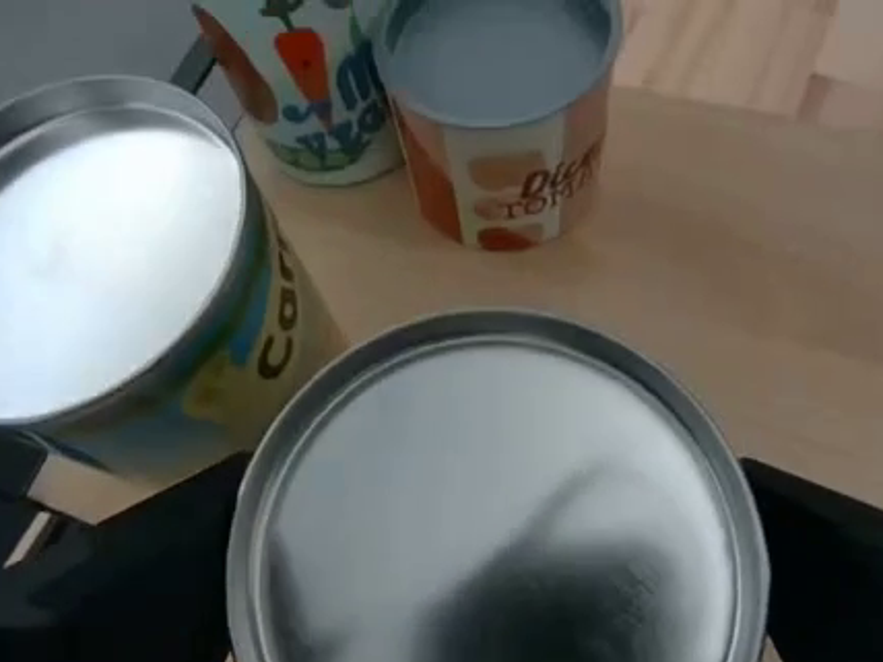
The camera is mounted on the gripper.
Question: Adding atmospheric haze in post, where far objects fade toward gray, which of the corn can at (73, 248) or the carrot can at (300, 83) would fade more toward gray? Answer in JSON.
Answer: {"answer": "the carrot can"}

Question: If the photo were rotated 180 degrees, which side of the corn can at (73, 248) would the carrot can at (300, 83) be on, right or left? Answer in JSON.
Answer: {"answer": "left"}

Question: A bar sliding in from the right side of the image would reach which one last, the corn can at (73, 248) or the carrot can at (300, 83)? Answer in JSON.
Answer: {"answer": "the corn can"}

Question: If this were one lens of a stereo pair, which would show the smaller disparity between left and right images: the corn can at (73, 248) or the carrot can at (300, 83)? Answer in JSON.
Answer: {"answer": "the carrot can"}

